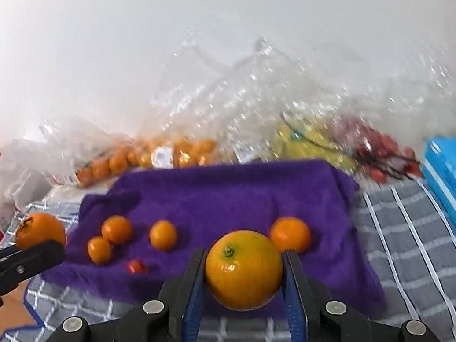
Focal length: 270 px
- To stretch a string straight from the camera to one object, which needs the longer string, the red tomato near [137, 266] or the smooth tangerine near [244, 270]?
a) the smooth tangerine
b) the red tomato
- b
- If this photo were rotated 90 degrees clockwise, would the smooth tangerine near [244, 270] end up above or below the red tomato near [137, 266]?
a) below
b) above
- a
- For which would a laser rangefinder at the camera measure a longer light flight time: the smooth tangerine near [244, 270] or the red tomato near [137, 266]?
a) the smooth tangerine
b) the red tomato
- b
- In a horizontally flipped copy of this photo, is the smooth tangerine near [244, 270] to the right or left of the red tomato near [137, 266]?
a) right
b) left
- b
